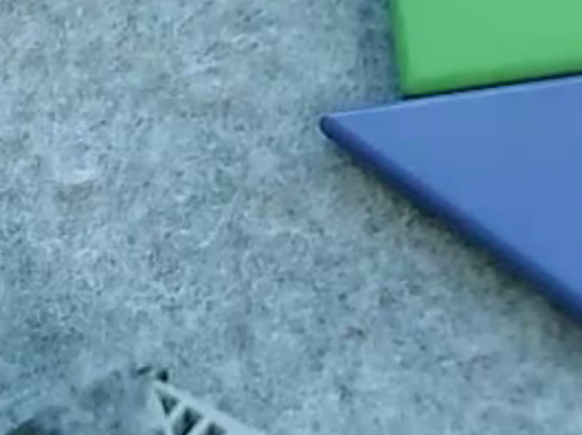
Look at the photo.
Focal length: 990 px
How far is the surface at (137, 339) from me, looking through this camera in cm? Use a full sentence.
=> The estimated depth of the surface at (137, 339) from the camera is 15.1 cm.
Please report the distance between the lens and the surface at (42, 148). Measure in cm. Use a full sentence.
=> The camera sees the surface at (42, 148) at a depth of 16.1 cm.
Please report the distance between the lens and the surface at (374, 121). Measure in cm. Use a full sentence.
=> The z-distance from the camera to the surface at (374, 121) is 14.4 cm.
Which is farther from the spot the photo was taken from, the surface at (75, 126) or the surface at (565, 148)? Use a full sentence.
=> Given the surface at (75, 126) and the surface at (565, 148), the farther one from the lens is the surface at (75, 126).
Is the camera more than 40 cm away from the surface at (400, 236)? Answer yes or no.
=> no
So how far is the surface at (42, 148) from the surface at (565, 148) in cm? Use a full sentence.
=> The surface at (42, 148) and the surface at (565, 148) sit about 8.0 cm from each other.
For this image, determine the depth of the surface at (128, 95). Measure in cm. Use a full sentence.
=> From where the picture was taken, the surface at (128, 95) is about 16.1 cm away.
